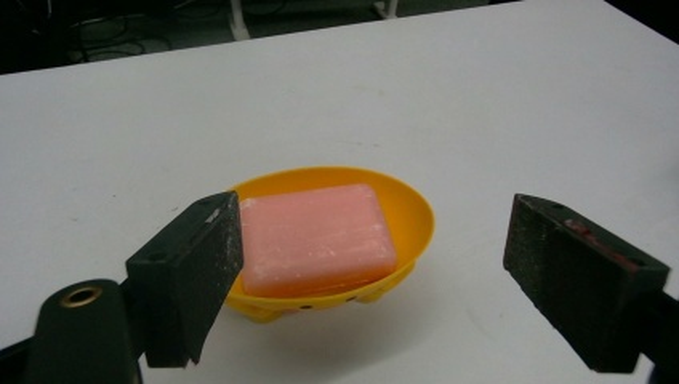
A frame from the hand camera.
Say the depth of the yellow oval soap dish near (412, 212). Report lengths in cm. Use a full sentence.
The yellow oval soap dish near (412, 212) is at a depth of 19.7 centimetres.
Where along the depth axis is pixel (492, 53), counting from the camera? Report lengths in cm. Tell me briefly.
The depth of pixel (492, 53) is 39.0 centimetres.
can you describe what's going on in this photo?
a gripper with two dark, scuffed fingers is open over a white tabletop. between and beyond the fingers there's a yellow oval dish holding a pink bar that looks like soap. some cables and light-coloured legs are visible on the floor in the dark background.
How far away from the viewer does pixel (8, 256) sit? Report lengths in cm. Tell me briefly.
Judging by eye, pixel (8, 256) is 21.0 centimetres from the camera.
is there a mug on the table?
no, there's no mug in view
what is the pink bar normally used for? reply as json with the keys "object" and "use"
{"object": "bar of soap", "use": "washing hands and body"}
